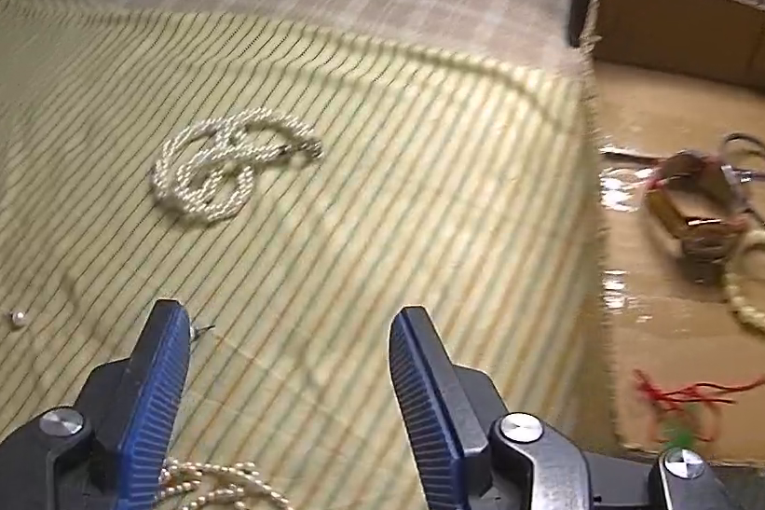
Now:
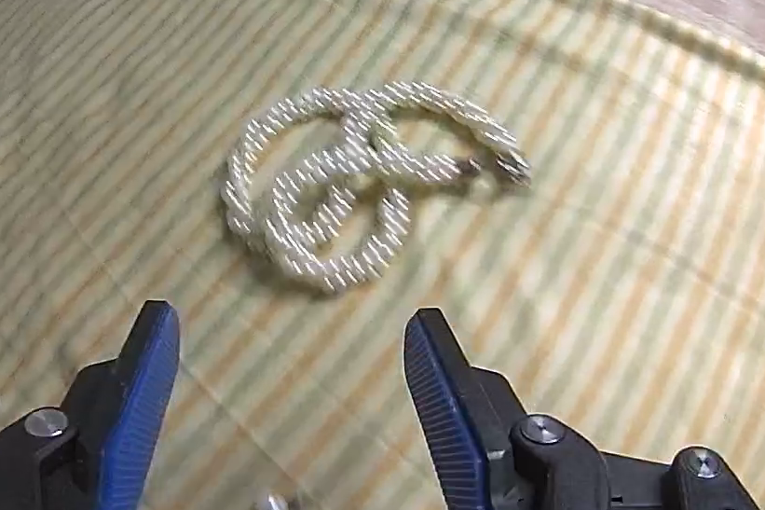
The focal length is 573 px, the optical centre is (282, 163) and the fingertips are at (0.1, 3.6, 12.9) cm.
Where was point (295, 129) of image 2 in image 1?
[191, 142]
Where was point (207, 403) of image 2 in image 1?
[148, 288]
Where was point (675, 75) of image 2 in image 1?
[424, 82]
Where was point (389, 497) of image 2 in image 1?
[248, 320]
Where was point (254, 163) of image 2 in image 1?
[169, 163]
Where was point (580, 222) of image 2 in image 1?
[353, 172]
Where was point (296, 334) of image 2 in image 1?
[195, 246]
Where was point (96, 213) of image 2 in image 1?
[80, 201]
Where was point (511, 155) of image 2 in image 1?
[312, 141]
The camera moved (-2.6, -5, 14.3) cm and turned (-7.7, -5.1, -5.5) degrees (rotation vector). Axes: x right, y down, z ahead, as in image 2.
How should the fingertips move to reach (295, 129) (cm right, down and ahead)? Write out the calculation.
Same point in image 1: (191, 142)
Lens distortion: small
With the camera's turn undone = (191, 142) rotated by (7.7, 5.1, 5.5) degrees = (248, 58)
Parallax in y = 58 - 129 = -71 px
Pixels from centre = 58 - 163 = -105 px
Depth = (focal length × move down - pixels from centre × move ahead) / parallax = (573 × (-5) - (-105) × 14.3) / (-71) = (-2865 - (-1501.5)) / (-71) = -1363.5 / (-71) = 19.2 cm
Right of the camera = (x - centre x) × depth / focal length = (295 - 282) × 19.2 / 573 = 0.4 cm
Down from the camera = (y - centre y) × depth / focal length = (129 - 163) × 19.2 / 573 = -1.1 cm
From the fingertips = (right, down, depth) - fingertips = (0.4, -1.1, 19.2) - (0.1, 3.6, 12.9) = (0.3, -4.7, 6.3) cm
Between the fingers? no
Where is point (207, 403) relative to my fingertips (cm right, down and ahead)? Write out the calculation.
Same point in image 1: (148, 288)
Lens distortion: significant, but it mostly cancels in the depth
With the camera's turn undone = (148, 288) rotated by (7.7, 5.1, 5.5) degrees = (195, 197)
Parallax in y = 197 - 403 = -206 px
Pixels from centre = 197 - 163 = 34 px
Depth = (focal length × move down - pixels from centre × move ahead) / parallax = (573 × (-5) - 34 × 14.3) / (-206) = (-2865 - 486.2) / (-206) = -3351.2 / (-206) = 16.3 cm
Right of the camera ≈ -2.3 cm
Down from the camera ≈ 7.3 cm
From the fingertips = (right, down, depth) - fingertips = (-2.3, 7.3, 16.3) - (0.1, 3.6, 12.9) = (-2.4, 3.7, 3.4) cm
Between the fingers? no
